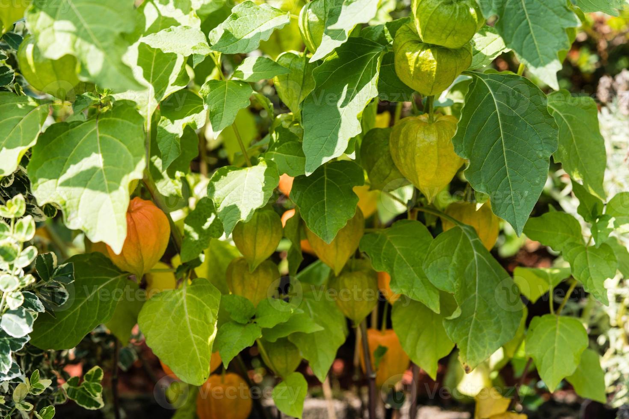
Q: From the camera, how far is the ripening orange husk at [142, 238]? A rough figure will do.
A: Around 53 cm.
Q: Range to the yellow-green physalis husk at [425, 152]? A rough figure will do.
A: It's 52 cm away.
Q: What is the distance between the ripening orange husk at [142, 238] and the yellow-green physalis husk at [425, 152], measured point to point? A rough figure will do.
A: Just about 18 cm.
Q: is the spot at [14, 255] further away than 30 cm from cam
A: Yes.
